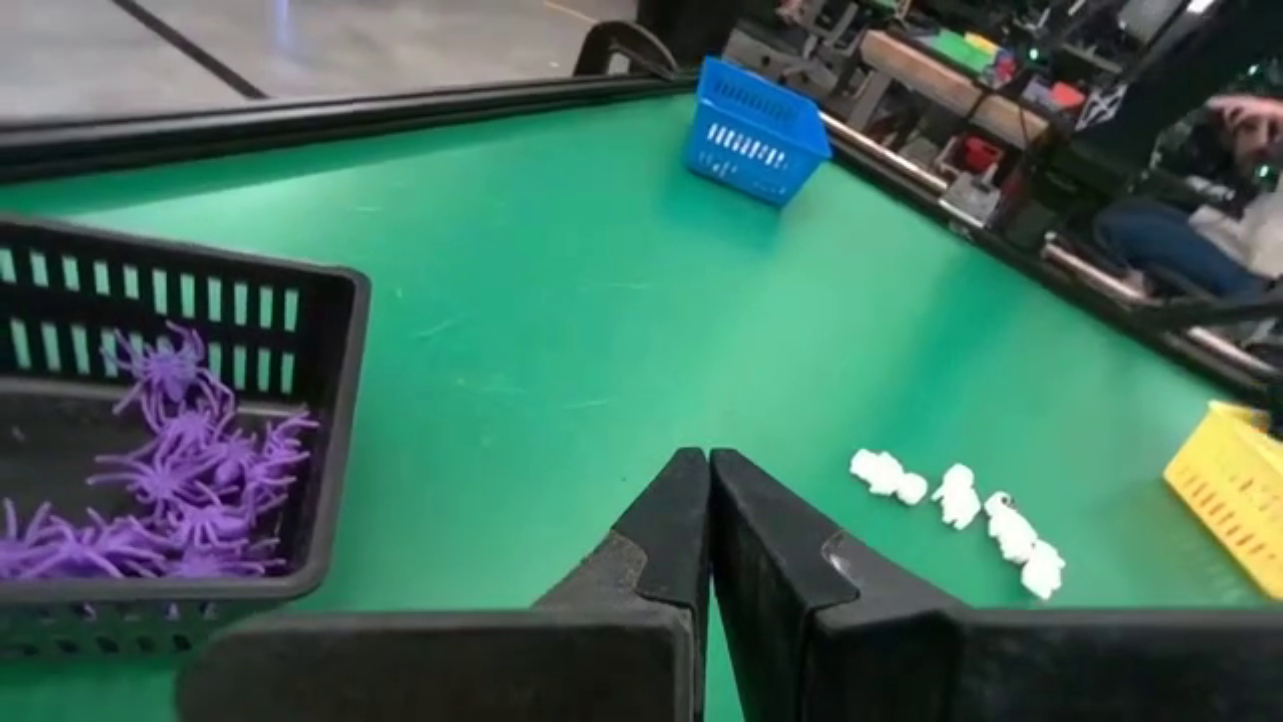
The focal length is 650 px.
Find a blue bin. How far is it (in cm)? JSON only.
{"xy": [758, 131], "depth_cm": 50.6}
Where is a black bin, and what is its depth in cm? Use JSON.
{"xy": [149, 452], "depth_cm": 18.7}
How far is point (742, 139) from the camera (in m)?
0.51
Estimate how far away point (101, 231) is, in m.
0.18
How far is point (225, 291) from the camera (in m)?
0.19
